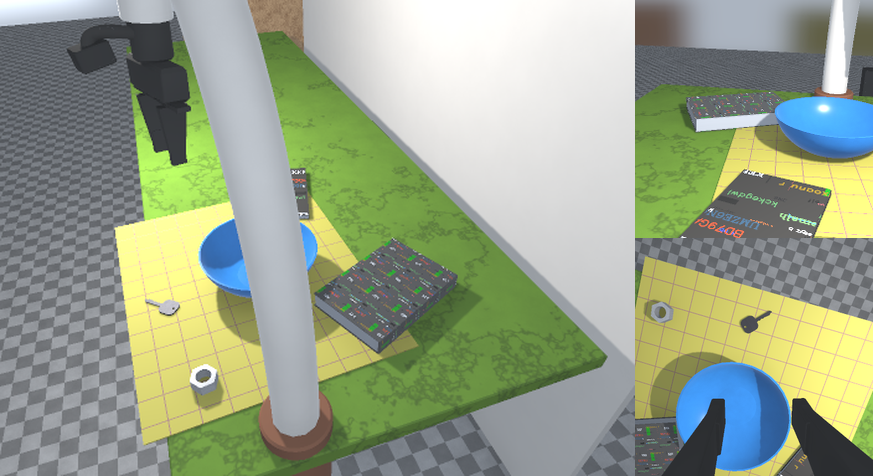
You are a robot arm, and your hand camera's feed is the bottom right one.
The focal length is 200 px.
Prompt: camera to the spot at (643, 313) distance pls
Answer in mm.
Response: 361 mm

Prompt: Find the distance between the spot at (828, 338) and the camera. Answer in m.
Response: 0.362 m

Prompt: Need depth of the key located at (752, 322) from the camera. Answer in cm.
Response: 35.7 cm

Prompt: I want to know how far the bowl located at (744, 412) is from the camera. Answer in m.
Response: 0.381 m

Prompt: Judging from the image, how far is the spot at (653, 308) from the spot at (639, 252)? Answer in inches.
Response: 31.8 in

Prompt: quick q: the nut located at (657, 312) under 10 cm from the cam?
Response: no

